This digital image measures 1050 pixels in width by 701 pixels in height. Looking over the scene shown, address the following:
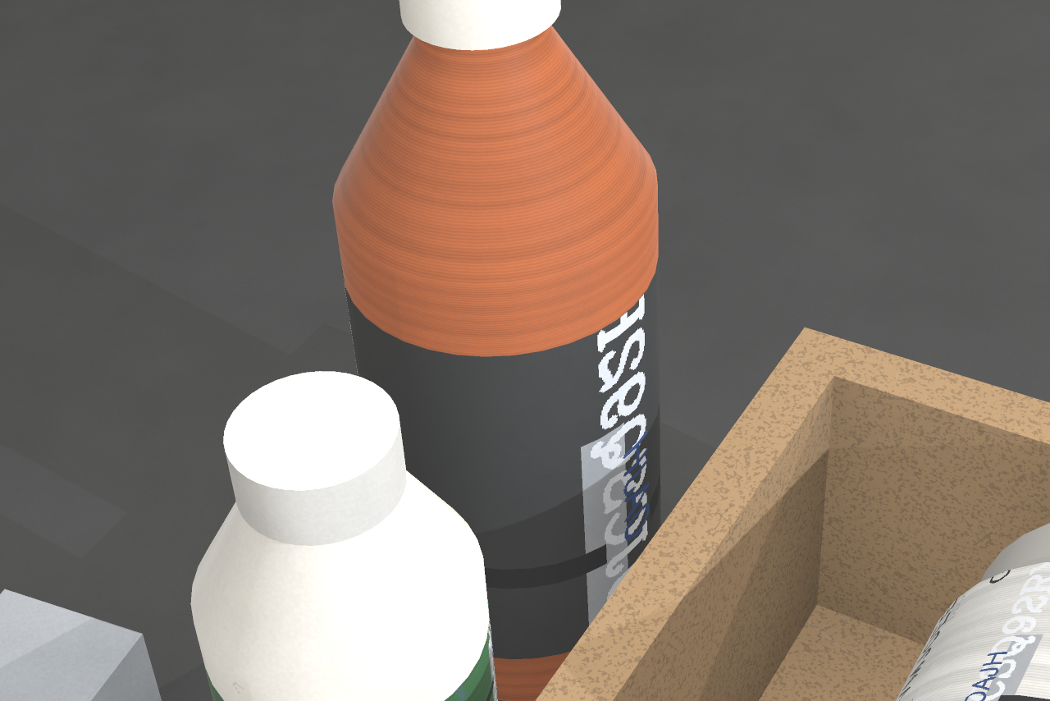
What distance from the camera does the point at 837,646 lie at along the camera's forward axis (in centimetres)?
41.7

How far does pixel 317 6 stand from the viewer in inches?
26.48

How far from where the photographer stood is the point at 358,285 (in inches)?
13.95

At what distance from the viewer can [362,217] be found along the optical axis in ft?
1.135

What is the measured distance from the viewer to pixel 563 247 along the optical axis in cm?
33.7

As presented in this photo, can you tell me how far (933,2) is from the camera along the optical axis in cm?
65.0

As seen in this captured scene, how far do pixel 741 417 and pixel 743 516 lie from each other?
0.027 meters

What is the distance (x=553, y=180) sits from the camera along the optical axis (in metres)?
0.335

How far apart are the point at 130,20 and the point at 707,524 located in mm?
403

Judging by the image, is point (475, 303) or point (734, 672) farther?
point (734, 672)

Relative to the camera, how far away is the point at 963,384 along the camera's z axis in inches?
14.84

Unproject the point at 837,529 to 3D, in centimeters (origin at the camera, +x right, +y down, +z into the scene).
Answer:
(7.1, 4.1, 40.8)

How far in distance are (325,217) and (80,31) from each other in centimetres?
16.2

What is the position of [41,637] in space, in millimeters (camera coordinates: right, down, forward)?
(-107, 63, 396)

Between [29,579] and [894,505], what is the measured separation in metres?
0.216

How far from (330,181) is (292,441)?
0.290 m

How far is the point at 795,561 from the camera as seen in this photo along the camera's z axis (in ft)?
1.306

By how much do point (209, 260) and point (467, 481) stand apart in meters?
0.210

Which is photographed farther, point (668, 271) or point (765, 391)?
point (668, 271)

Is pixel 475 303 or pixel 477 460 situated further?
pixel 477 460

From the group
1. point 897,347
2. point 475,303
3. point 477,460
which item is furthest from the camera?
point 897,347

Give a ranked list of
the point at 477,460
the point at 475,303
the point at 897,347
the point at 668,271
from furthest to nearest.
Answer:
the point at 668,271 > the point at 897,347 > the point at 477,460 > the point at 475,303

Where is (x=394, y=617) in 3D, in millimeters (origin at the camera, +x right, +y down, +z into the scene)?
(-22, 46, 309)
